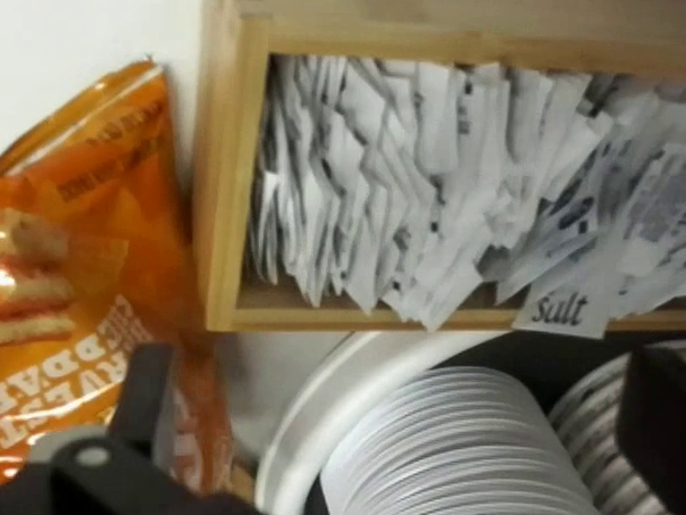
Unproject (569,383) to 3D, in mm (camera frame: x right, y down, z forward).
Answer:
(88, 50, 338)

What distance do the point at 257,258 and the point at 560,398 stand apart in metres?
0.168

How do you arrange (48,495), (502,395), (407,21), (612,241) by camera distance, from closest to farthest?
(48,495), (407,21), (612,241), (502,395)

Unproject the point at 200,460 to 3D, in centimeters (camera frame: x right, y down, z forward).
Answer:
(-4.5, 6.5, 25.9)

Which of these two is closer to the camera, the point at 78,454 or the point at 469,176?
the point at 78,454

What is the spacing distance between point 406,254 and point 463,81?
4.6 cm

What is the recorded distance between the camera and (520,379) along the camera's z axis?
331 mm

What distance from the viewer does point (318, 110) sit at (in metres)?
0.215

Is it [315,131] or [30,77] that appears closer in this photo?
[315,131]

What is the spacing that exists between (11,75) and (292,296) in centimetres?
10.4

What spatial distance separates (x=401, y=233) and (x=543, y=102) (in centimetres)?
4.6

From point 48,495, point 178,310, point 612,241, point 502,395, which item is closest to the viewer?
point 48,495

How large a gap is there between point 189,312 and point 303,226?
6.8cm

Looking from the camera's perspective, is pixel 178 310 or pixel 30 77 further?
pixel 178 310

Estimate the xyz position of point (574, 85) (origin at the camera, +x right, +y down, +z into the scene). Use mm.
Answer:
(55, -41, 211)

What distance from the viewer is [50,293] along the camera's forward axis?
21.0 cm

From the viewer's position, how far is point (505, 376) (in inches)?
12.74

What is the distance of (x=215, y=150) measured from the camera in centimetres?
21.6

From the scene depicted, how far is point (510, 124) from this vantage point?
211 millimetres

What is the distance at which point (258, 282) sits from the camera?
0.232 m

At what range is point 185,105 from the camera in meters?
0.254

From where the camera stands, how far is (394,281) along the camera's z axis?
0.231m
